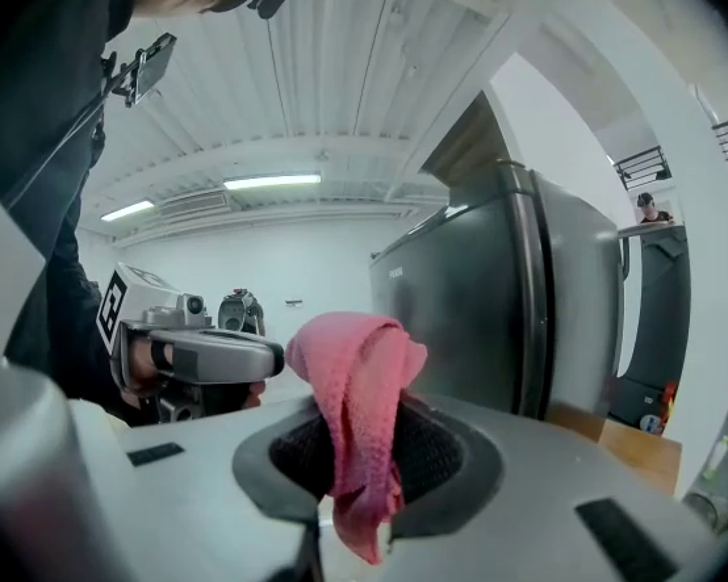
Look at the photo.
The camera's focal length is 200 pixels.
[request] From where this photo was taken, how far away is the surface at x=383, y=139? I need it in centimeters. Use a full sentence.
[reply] The camera is separated from the surface at x=383, y=139 by 201.3 cm.
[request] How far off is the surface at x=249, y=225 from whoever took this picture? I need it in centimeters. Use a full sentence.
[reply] In camera coordinates, the surface at x=249, y=225 has a depth of 320.3 cm.
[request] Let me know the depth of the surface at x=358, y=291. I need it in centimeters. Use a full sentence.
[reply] The distance between the lens and the surface at x=358, y=291 is 360.1 cm.
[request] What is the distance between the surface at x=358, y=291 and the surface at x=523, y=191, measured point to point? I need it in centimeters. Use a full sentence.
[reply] As the crow flies, the surface at x=358, y=291 to the surface at x=523, y=191 is 348.5 cm.
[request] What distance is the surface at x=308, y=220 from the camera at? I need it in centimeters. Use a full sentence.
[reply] In this image, the depth of the surface at x=308, y=220 is roughly 342.1 cm.
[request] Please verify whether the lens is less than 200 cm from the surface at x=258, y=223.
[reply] no
